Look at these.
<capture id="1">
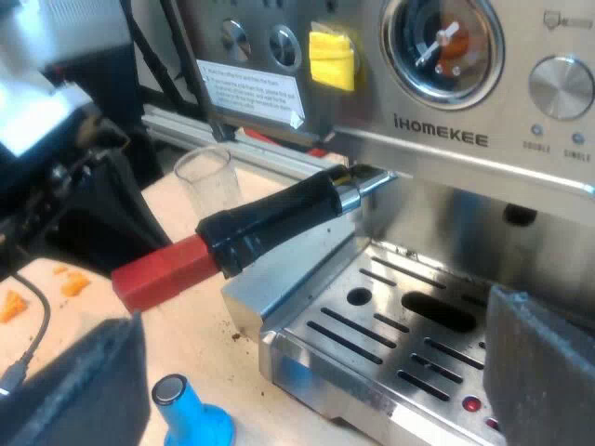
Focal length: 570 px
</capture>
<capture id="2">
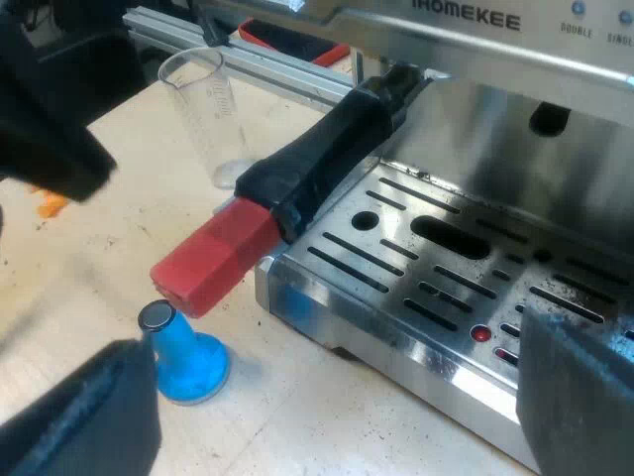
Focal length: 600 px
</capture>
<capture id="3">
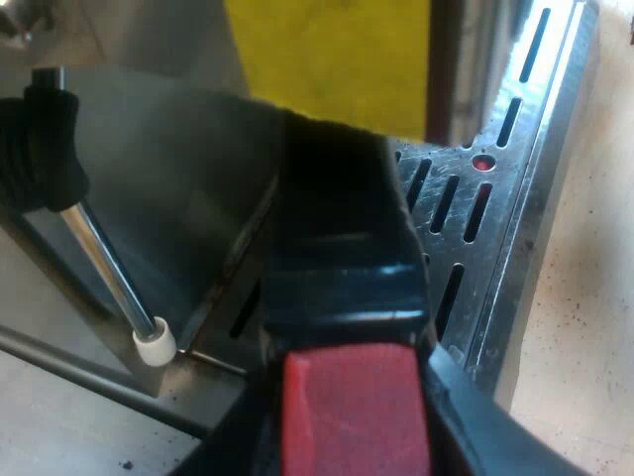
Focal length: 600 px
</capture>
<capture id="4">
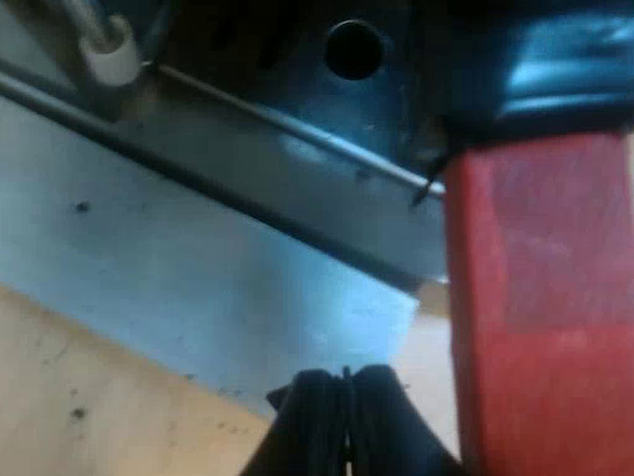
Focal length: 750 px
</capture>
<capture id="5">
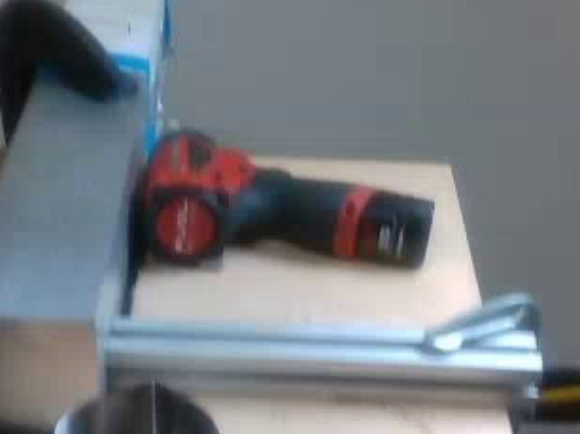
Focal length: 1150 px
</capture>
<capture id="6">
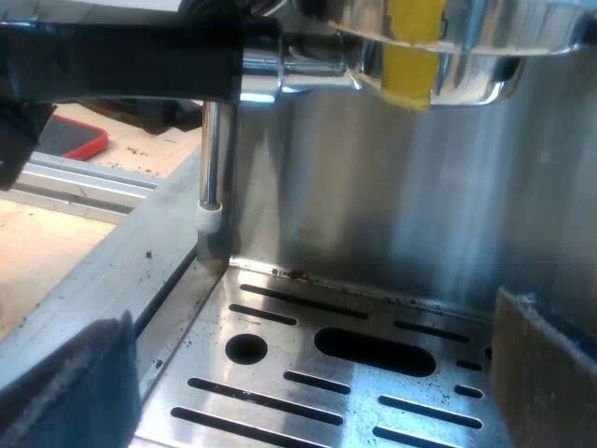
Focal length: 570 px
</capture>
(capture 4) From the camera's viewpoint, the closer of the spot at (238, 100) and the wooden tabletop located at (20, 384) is the spot at (238, 100).
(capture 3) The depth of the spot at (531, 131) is 0.304 m.
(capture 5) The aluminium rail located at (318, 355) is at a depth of 0.632 m.
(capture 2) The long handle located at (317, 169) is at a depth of 0.288 m.
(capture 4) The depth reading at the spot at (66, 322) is 0.274 m.
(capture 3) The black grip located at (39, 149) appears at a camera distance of 0.141 m.
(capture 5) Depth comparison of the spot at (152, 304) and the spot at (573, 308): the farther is the spot at (573, 308).
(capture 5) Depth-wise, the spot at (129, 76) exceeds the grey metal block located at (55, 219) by 0.145 m.
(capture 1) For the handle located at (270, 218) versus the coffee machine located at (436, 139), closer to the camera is the coffee machine.
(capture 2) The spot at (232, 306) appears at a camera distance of 0.452 m.
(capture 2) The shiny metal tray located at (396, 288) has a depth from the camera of 0.368 m.
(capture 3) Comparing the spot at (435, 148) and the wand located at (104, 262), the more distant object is the spot at (435, 148).
